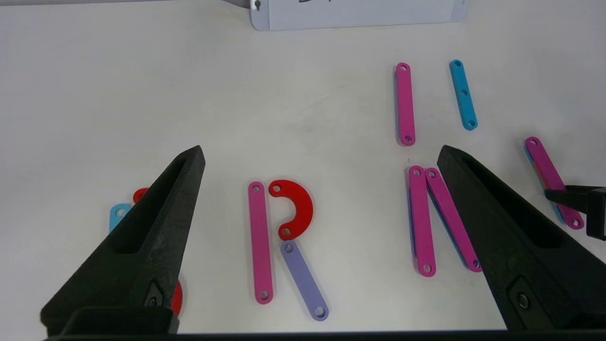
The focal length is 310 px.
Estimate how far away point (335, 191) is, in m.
0.36
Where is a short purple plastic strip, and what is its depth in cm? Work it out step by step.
Location: (447, 213)
Edges: (429, 168), (474, 271)
Size in the image = √((474 - 429)² + (271 - 168)²) = 112 px
Physical size ≈ 12.7 cm
Depth = focal length × physical size / size in the image = 310 × 12.7 / 112 = 35.2 cm
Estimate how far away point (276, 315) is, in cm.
30.6
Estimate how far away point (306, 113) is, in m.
0.40
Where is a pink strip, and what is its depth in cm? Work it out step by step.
Location: (259, 235)
Edges: (256, 181), (264, 303)
Size in the image = √((264 - 256)² + (303 - 181)²) = 122 px
Physical size ≈ 12.9 cm
Depth = focal length × physical size / size in the image = 310 × 12.9 / 122 = 32.8 cm
